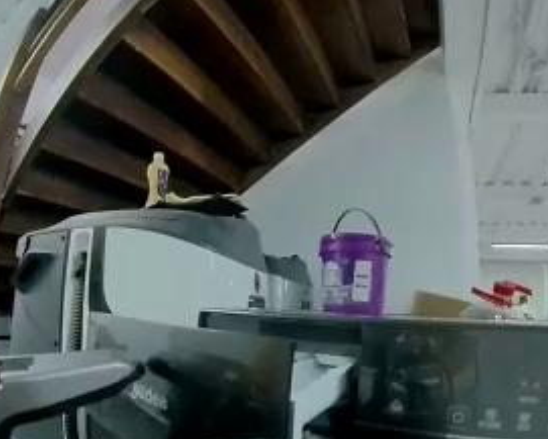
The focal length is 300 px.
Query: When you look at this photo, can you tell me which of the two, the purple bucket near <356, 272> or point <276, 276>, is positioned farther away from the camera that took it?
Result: Point <276, 276>
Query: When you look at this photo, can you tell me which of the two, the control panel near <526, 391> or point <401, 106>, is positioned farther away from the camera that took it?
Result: Point <401, 106>
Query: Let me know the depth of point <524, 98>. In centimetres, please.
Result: Approx. 210.3 centimetres
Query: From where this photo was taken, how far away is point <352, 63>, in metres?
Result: Approx. 1.749 metres
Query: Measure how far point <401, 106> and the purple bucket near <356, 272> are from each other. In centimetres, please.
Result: Approx. 157.8 centimetres
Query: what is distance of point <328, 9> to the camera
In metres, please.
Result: Approx. 1.400 metres
